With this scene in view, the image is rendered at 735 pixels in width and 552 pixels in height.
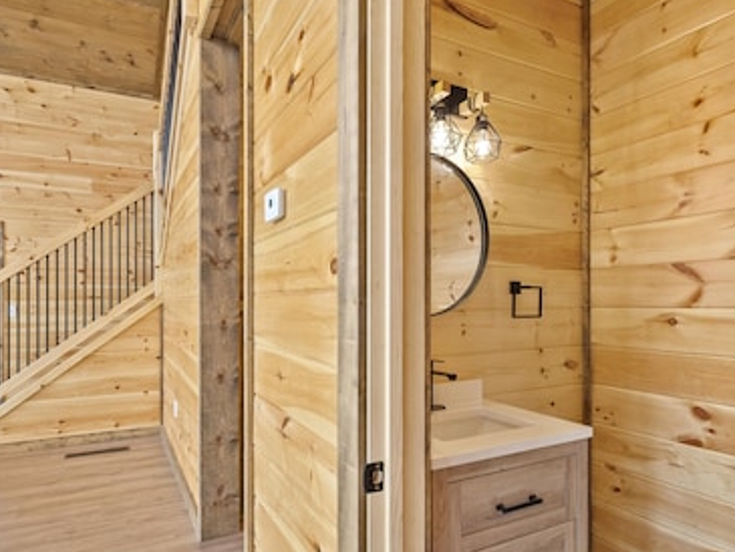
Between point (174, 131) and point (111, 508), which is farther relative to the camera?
point (174, 131)

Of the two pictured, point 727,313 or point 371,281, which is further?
point 727,313

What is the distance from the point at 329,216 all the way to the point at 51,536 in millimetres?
2554

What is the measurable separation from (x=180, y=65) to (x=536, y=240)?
261 centimetres

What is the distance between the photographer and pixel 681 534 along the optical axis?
6.40 ft

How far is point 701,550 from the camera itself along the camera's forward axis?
1.89 metres

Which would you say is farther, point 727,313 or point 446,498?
point 727,313

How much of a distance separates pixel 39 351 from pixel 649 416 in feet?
17.2

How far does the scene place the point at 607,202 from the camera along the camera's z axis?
2324 millimetres

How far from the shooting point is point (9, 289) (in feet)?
14.1

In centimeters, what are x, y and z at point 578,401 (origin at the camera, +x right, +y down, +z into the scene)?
(99, 61, 233)

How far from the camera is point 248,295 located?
62.7 inches

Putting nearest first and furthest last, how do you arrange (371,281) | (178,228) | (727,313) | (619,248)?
1. (371,281)
2. (727,313)
3. (619,248)
4. (178,228)

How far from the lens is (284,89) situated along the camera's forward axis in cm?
131

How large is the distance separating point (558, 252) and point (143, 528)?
103 inches

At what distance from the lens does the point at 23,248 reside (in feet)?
15.8

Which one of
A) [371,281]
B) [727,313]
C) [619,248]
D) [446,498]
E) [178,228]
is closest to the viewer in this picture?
[371,281]

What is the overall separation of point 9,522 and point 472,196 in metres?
3.04

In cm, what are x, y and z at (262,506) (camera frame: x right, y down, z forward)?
(-34, 74, 145)

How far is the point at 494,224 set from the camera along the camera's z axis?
6.97ft

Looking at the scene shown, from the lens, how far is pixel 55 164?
196 inches

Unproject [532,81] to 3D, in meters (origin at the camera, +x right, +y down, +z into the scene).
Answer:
(0.72, -0.86, 2.27)

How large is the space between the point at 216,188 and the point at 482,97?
4.50 ft
